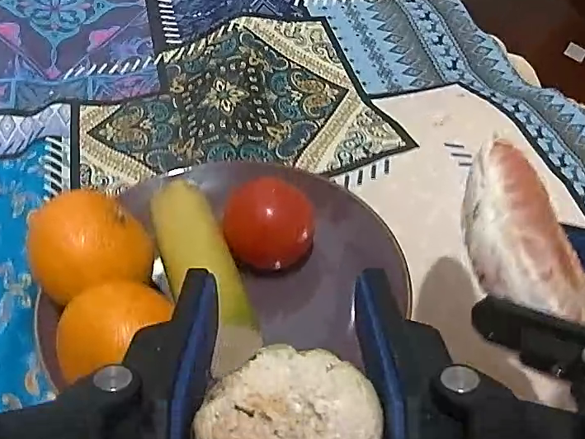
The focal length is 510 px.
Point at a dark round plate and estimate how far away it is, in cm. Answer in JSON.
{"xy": [337, 280], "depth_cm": 26.7}
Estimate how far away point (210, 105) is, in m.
0.370
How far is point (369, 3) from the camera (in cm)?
49.1
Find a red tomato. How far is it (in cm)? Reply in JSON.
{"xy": [268, 221], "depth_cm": 25.5}
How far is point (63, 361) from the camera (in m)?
0.184
